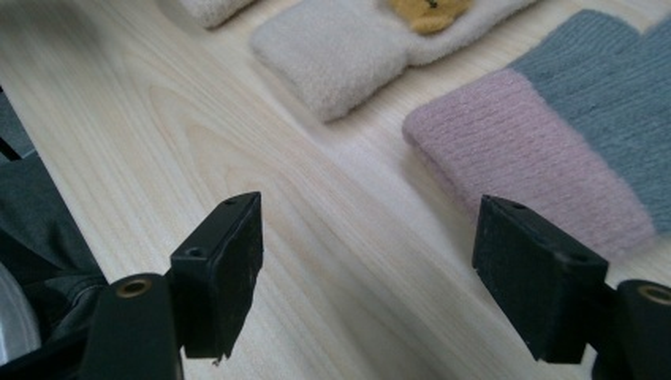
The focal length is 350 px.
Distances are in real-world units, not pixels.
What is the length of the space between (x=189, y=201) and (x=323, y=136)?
0.069m

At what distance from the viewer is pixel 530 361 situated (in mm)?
111

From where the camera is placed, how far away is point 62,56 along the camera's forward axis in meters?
0.220

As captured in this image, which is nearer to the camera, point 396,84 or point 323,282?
point 323,282

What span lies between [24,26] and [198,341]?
0.297 meters

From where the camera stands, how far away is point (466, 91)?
13.7 centimetres

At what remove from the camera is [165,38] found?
211mm

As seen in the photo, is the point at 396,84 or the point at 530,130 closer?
the point at 530,130

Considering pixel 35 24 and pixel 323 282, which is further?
pixel 35 24

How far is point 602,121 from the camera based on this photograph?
12.8 centimetres

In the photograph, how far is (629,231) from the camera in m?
0.110

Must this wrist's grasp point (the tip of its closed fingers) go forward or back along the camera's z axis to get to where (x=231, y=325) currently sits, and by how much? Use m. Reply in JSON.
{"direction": "back", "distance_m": 0.040}

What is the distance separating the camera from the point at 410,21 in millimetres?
163

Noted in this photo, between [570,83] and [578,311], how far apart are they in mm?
110

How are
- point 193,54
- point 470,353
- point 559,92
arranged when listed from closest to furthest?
point 470,353 < point 559,92 < point 193,54

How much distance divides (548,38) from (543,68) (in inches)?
0.88

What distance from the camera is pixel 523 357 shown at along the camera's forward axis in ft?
0.367

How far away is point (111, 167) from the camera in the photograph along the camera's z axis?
6.85 inches

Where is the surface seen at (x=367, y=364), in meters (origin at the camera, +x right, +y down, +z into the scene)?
(0.011, 0.060, 0.118)

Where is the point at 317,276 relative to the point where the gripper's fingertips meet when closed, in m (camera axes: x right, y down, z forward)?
(-0.016, 0.027, 0.021)

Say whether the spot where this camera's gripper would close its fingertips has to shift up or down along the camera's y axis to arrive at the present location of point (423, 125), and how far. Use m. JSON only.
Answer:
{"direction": "up", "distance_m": 0.031}

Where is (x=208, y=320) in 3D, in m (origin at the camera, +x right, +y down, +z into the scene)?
(-0.025, 0.025, 0.066)

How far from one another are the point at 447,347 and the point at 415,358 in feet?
0.037

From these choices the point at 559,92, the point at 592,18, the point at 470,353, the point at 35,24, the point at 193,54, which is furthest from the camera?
the point at 35,24

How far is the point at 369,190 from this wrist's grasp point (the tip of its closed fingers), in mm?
35

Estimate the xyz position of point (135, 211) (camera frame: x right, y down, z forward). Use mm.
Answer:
(-93, 10, 160)

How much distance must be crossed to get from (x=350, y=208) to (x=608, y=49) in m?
0.129
